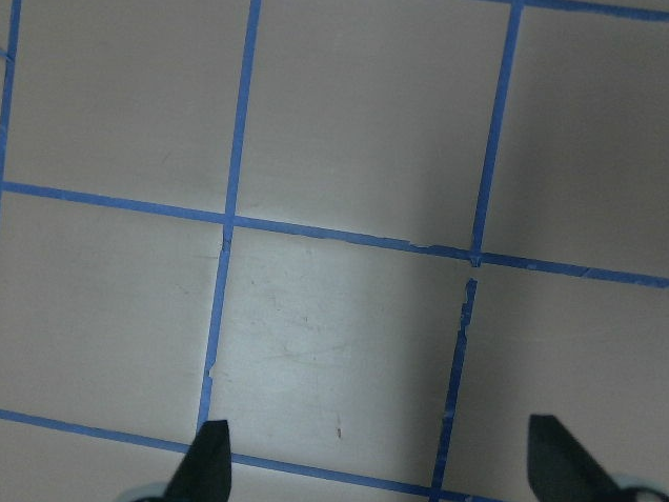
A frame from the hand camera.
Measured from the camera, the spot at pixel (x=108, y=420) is 19.8 inches away.
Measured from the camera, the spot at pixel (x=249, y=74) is 18.4 inches away.
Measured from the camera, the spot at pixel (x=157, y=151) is 18.9 inches away.
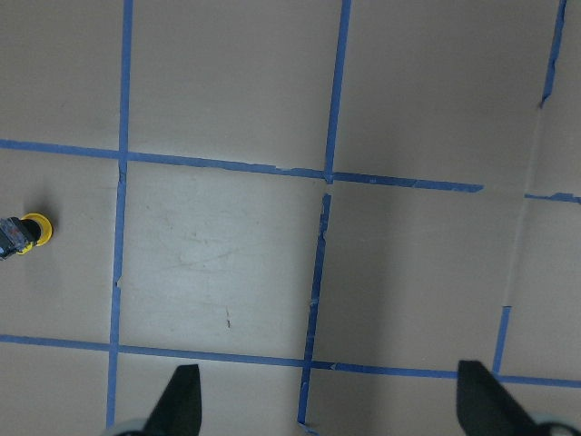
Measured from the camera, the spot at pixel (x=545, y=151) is 19.5 inches away.
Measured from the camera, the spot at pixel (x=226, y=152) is 19.2 inches away.
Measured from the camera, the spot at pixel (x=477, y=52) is 18.7 inches away.
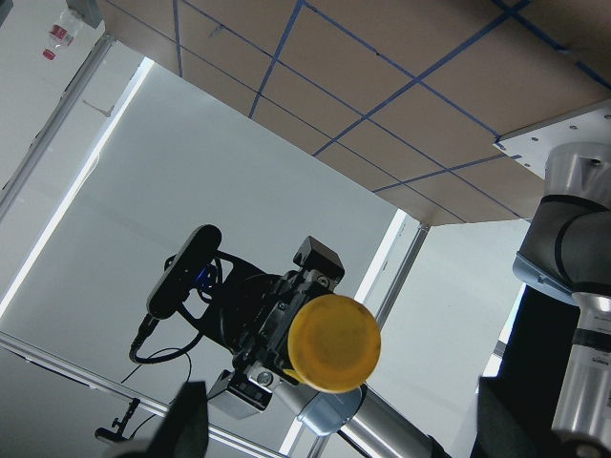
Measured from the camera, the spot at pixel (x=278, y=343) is 11.0 inches away.
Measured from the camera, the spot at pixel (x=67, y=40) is 53.6 inches away.
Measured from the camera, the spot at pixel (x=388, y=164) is 47.9 inches away.
